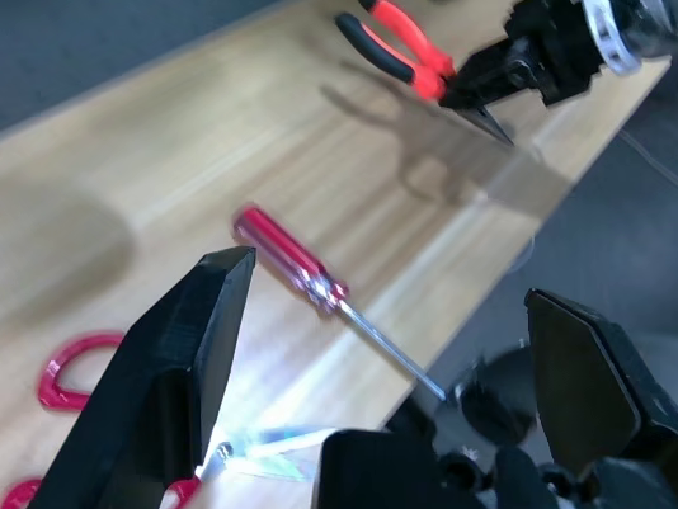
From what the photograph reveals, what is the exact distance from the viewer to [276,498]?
255 millimetres

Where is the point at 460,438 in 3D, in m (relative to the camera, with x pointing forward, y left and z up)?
(0.788, -0.195, -0.298)

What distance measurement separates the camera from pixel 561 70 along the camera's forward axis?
315mm

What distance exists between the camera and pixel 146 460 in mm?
75

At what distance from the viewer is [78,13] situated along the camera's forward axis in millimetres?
288

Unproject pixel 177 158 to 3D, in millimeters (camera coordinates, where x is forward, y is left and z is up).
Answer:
(357, 114, 68)

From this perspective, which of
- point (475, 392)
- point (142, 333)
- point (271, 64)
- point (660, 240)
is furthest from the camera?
point (660, 240)

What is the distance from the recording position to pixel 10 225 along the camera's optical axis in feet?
1.024

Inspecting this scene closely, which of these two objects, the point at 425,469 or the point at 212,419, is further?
the point at 212,419

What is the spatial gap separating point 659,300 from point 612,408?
1.308 meters

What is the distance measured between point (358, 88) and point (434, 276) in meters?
0.187

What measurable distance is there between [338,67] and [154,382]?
402 millimetres

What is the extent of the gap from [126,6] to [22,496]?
276mm

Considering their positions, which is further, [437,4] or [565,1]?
[437,4]

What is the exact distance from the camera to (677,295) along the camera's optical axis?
1.183m

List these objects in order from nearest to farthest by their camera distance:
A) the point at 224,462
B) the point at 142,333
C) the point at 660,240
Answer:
the point at 142,333 < the point at 224,462 < the point at 660,240

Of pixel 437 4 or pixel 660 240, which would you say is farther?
pixel 660 240

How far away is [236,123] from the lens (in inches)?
15.03

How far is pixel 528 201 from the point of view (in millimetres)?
397

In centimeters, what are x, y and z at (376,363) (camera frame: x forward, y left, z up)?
(30.1, -2.2, -6.7)

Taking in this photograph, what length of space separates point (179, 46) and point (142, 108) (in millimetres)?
53

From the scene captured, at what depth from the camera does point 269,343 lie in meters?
0.297

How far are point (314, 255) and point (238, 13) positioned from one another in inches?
8.22
